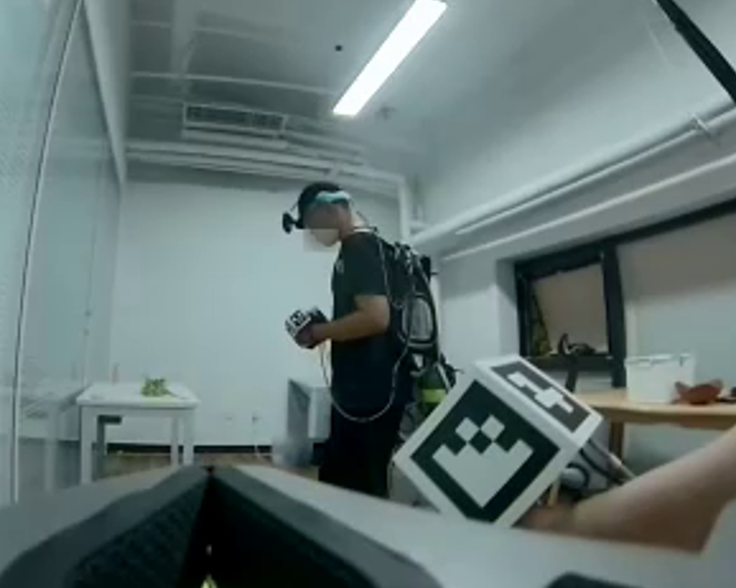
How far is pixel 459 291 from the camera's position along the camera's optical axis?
3926 mm

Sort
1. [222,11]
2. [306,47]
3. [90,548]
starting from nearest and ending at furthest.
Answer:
[90,548]
[222,11]
[306,47]

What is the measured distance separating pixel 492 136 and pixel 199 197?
2.634 meters

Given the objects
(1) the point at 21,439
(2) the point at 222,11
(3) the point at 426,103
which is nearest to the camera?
(1) the point at 21,439

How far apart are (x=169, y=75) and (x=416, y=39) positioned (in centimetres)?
190.0

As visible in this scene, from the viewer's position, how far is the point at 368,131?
3793 millimetres

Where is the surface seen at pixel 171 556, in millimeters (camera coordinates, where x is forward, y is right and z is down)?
(74, -41, 65)

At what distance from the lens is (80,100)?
1.182 m

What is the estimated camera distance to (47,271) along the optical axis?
932 millimetres

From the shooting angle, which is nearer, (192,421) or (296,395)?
(192,421)

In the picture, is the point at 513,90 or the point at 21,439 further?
the point at 513,90

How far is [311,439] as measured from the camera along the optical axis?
2697 mm

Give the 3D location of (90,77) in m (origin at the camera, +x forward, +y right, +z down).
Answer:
(1.309, -1.198, -1.052)

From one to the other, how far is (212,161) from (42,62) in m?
2.423

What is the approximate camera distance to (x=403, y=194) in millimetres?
4071

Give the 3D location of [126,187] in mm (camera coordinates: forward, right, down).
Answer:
(2710, -1965, -936)

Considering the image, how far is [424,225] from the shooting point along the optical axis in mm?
4090

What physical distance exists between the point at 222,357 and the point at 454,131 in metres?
3.020

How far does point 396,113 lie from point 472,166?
84.9 cm

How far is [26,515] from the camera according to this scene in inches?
1.93

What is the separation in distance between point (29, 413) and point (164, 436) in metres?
1.960

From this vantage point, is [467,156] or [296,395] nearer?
[296,395]

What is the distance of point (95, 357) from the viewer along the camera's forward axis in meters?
1.784
